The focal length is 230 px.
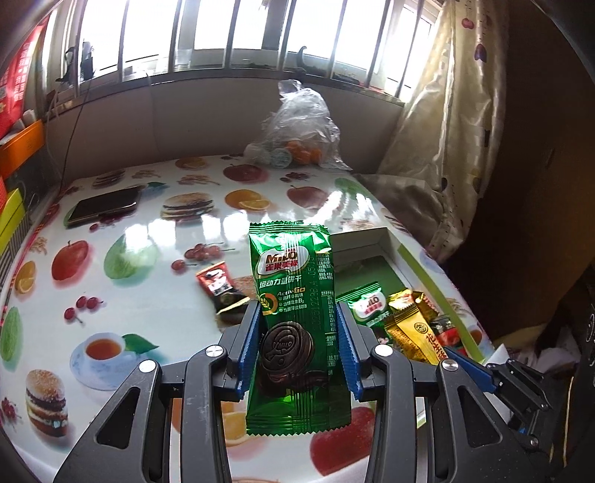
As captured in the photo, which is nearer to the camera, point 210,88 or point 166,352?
point 166,352

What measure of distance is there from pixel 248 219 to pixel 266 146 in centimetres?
22.4

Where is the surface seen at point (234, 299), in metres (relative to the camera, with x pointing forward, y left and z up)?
(0.232, 0.065, -0.052)

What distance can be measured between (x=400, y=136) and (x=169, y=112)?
0.69 m

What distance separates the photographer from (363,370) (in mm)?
70

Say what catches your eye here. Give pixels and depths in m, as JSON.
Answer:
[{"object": "plastic bag", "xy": [301, 130], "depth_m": 0.442}, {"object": "phone", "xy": [104, 207], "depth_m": 0.302}, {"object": "desk", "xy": [148, 231], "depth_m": 0.294}]

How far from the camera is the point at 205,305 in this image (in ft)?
0.76

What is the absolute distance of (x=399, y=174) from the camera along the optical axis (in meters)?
0.70

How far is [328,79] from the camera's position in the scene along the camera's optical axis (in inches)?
19.95

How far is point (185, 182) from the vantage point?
40.4 centimetres

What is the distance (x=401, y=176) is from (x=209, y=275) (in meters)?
0.64

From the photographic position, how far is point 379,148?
27.64 inches

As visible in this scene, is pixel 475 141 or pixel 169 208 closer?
pixel 169 208

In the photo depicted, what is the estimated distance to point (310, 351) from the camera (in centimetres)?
10.2

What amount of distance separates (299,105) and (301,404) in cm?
48.7

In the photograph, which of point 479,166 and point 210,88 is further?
point 479,166

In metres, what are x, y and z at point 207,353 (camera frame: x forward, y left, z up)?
(0.076, 0.034, -0.039)

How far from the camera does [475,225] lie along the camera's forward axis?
656 mm
